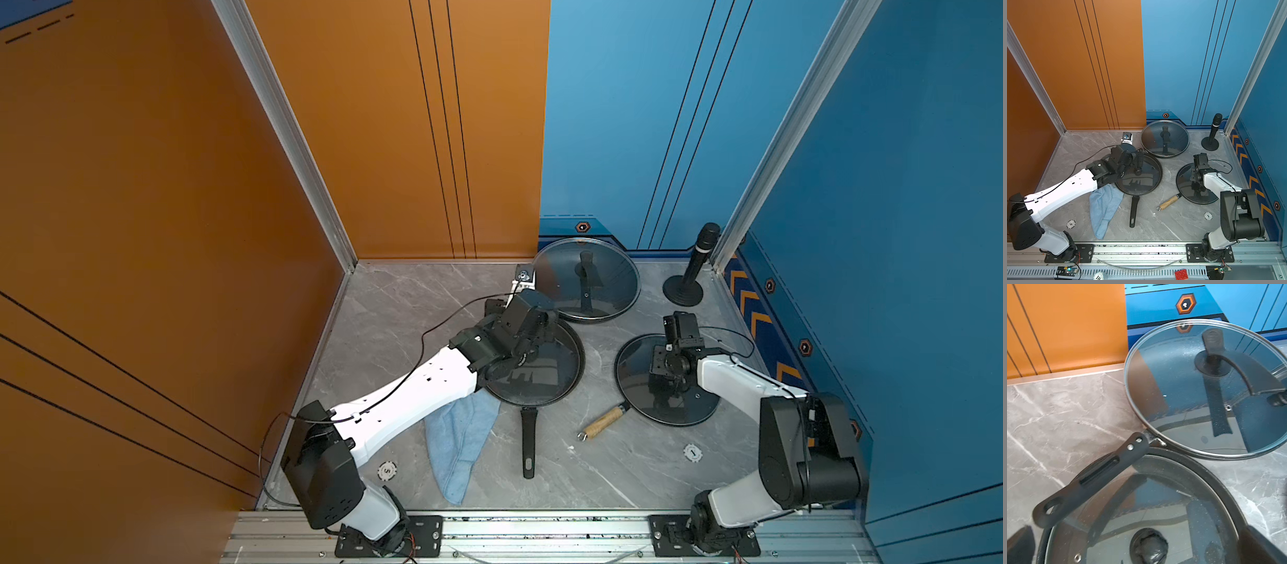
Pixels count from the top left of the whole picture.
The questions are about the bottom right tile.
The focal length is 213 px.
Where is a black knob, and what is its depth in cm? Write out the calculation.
Pixel: (1148, 548)
Opposite edges: (1130, 543), (1166, 555)
Size in the image = sqrt((1166 - 1130)^2 + (555 - 543)^2) = 38 px
Real size: about 4.3 cm
Distance from the camera = focal length * real size / size in the image = 213 * 4.3 / 38 = 24.1 cm
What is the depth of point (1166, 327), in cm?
46.8
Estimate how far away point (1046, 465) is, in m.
0.385
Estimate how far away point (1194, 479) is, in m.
0.339
